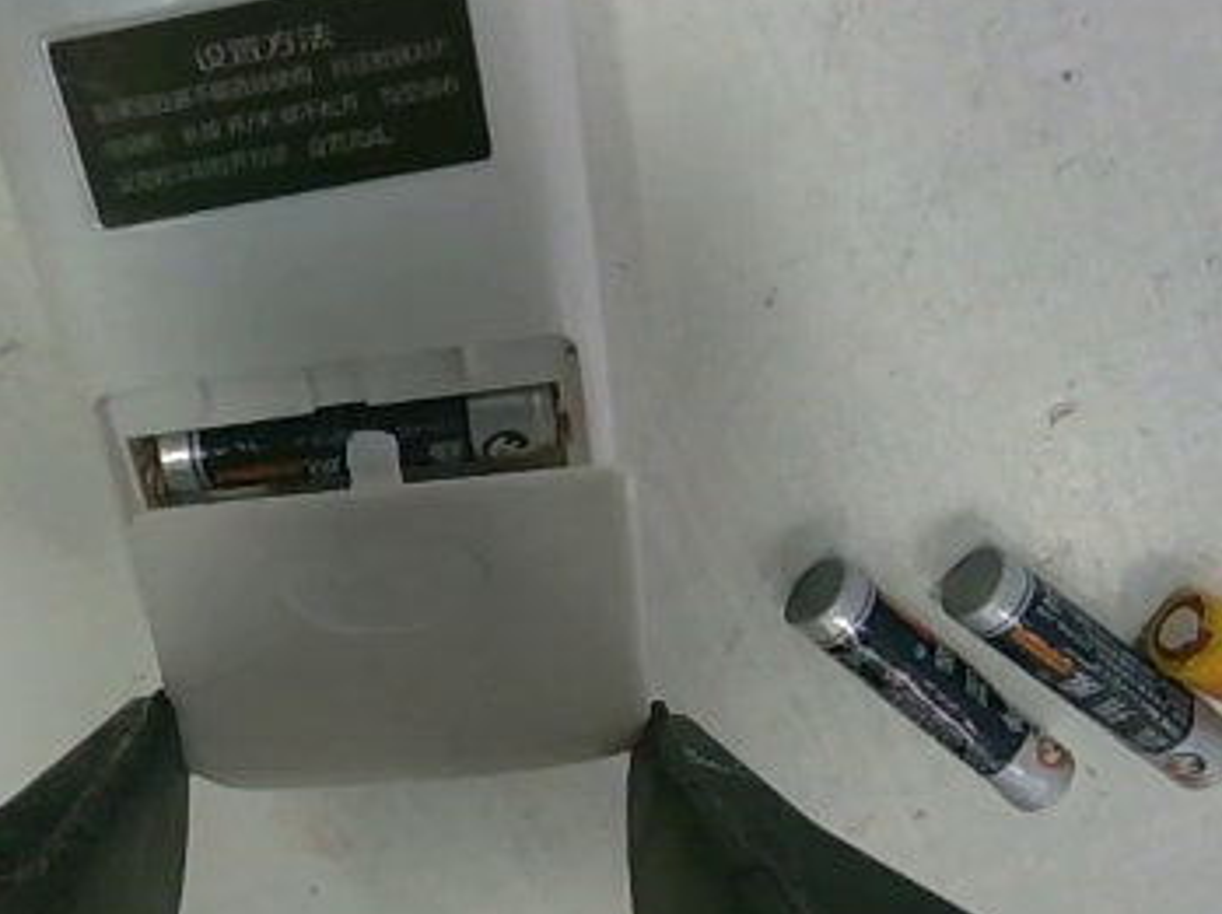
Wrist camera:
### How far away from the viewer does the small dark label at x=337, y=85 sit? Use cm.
About 11.2 centimeters from the camera.

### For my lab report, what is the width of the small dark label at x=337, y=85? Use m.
Looks like 0.015 meters.

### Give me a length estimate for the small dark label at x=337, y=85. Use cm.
3.4 centimeters, roughly.

